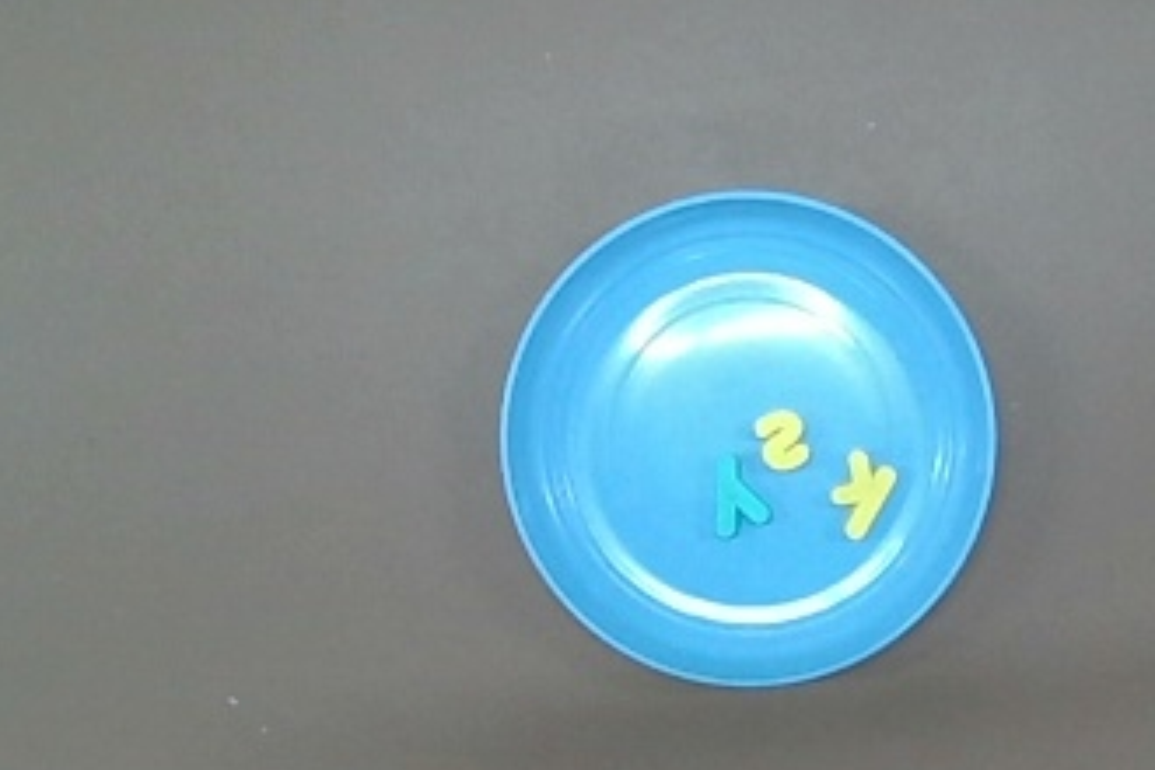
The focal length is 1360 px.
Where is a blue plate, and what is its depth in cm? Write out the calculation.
Pixel: (642, 568)
Endpoints: (498, 441), (999, 441)
Span in pixels = 999 - 498 = 501 px
Actual span: about 20.0 cm
Distance from the camera = focal length * actual span / span in pixels = 1360 * 20.0 / 501 = 54.3 cm
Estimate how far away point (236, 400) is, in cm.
57.2
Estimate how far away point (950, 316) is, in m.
0.534
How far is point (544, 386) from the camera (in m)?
0.548
